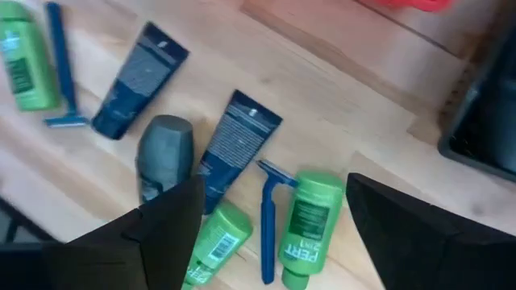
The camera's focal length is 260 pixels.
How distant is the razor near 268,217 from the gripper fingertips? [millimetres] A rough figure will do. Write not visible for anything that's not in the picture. 108 millimetres
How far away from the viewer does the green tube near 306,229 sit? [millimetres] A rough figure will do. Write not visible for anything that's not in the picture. 196 millimetres
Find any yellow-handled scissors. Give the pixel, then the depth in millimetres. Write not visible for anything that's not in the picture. not visible
